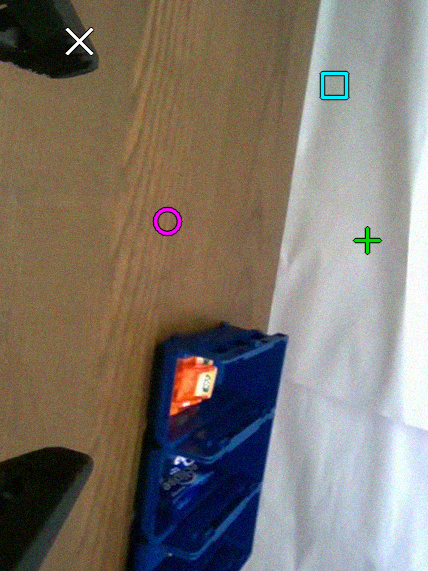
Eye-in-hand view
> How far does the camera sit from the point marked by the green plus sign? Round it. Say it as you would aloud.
fifty-three centimetres
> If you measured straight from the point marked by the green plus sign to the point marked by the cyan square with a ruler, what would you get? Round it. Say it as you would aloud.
twenty-four centimetres
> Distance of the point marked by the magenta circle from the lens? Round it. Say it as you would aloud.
thirty-seven centimetres
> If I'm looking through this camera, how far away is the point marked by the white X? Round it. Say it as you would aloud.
eight centimetres
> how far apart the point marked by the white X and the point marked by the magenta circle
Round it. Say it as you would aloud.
twenty-nine centimetres
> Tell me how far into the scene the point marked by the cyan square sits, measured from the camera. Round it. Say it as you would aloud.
fifty-five centimetres
